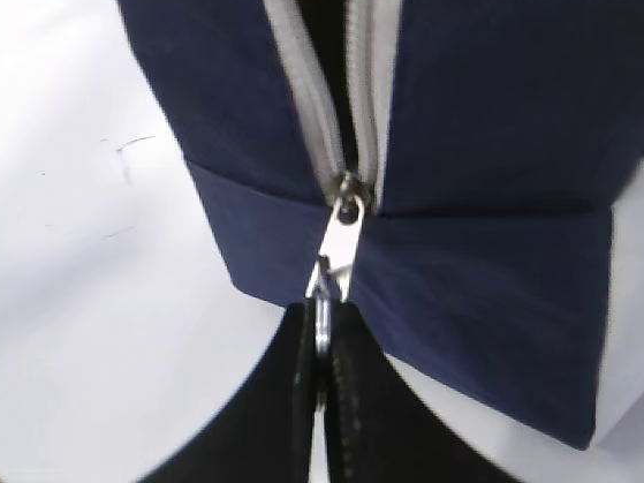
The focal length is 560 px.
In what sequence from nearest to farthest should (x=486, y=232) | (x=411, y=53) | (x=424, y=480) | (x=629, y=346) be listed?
(x=424, y=480), (x=411, y=53), (x=486, y=232), (x=629, y=346)

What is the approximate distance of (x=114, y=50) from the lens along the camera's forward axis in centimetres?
36.5

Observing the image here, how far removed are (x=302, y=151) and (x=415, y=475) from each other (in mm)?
71

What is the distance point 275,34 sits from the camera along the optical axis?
0.307ft

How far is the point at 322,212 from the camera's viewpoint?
0.13m

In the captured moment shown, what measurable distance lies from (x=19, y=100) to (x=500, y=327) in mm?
328

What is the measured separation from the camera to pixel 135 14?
0.10 metres

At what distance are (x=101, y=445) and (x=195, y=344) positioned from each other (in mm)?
48

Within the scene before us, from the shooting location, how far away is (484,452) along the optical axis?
18.6cm

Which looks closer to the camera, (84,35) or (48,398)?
(48,398)

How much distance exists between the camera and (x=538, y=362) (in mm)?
153

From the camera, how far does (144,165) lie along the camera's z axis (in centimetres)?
29.4

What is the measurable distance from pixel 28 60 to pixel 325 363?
36.5 cm

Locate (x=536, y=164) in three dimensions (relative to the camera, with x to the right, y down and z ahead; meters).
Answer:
(0.039, -0.014, 0.104)

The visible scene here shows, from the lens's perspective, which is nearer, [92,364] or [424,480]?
[424,480]

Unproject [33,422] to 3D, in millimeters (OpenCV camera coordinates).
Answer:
(-110, 69, 222)

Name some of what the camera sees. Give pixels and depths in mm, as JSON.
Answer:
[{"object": "navy-blue fabric lunch bag", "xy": [471, 118], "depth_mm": 98}]

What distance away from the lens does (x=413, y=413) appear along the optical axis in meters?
0.08
